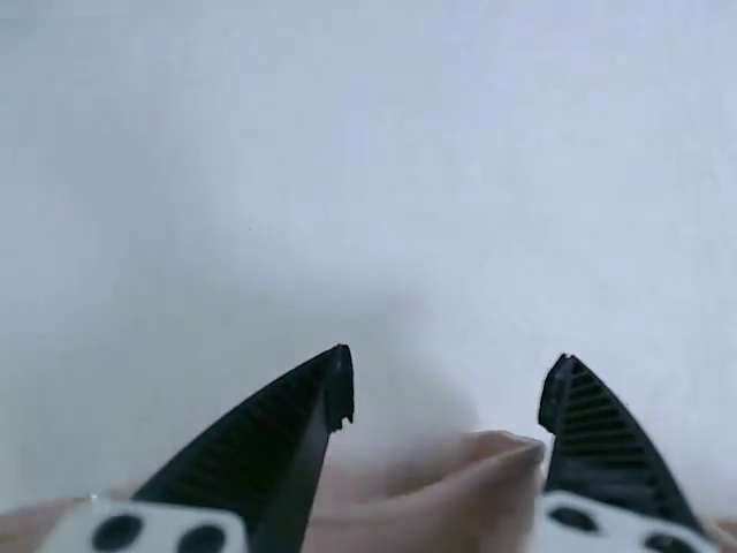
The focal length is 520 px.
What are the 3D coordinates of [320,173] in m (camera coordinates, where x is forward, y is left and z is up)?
(0.220, 0.025, 0.044)

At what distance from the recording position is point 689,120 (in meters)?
0.208

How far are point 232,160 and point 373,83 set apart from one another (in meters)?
0.070

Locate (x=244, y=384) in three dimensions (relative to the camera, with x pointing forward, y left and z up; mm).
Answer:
(202, 53, -42)

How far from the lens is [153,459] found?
7.82 inches

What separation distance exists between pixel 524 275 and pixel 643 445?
0.367ft

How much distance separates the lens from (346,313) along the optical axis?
0.204m

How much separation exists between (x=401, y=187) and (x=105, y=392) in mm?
144

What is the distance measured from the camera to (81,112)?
240 mm

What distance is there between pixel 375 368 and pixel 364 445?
0.093ft

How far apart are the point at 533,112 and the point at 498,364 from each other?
0.346 feet

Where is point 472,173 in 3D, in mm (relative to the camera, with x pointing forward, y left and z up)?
(213, -38, 42)

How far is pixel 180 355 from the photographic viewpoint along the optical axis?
0.207m

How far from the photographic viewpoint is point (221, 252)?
21.6 cm

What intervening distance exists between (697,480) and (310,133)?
19.7 centimetres

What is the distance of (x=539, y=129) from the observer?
0.214m

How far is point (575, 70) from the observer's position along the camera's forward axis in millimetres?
219

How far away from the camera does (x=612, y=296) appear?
0.639 feet
